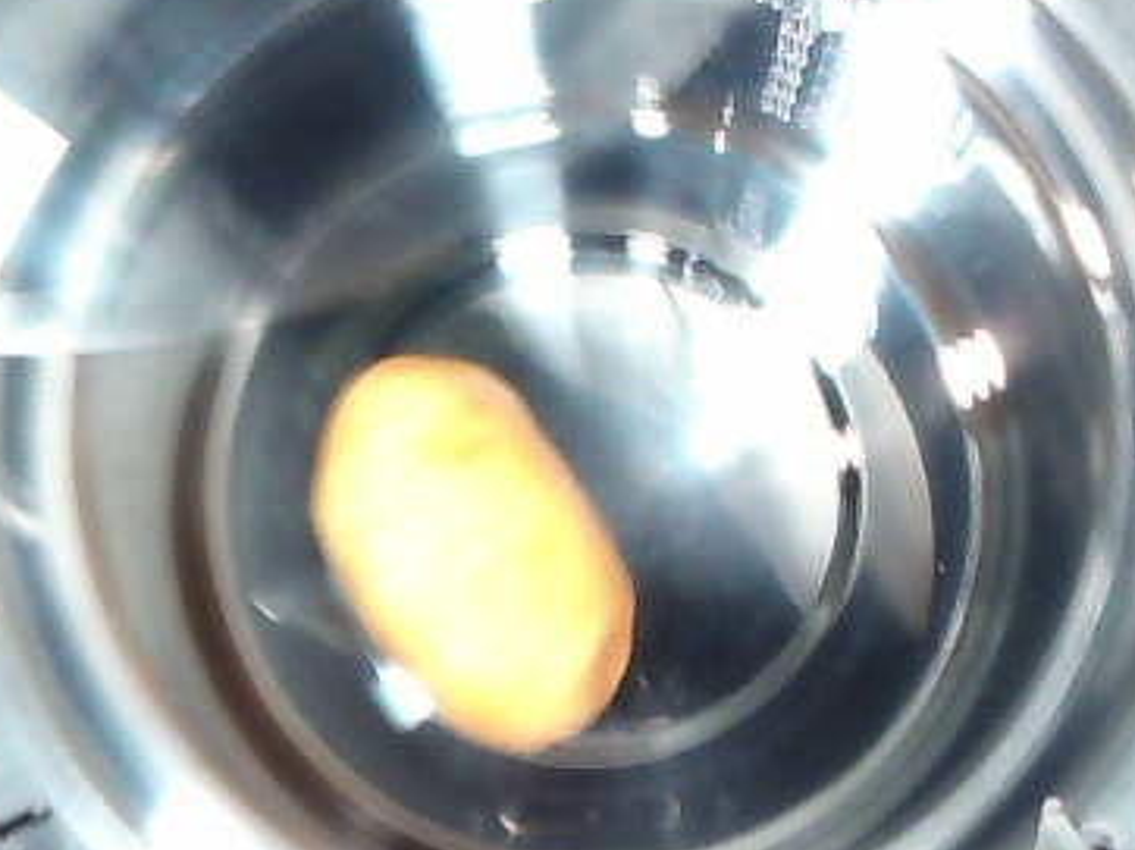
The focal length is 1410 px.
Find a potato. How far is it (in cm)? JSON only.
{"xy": [471, 594], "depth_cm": 28.1}
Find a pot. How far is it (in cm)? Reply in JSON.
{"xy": [1124, 581], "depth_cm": 26.6}
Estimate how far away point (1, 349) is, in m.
0.27
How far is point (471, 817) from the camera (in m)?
0.34
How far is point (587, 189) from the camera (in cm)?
36.4
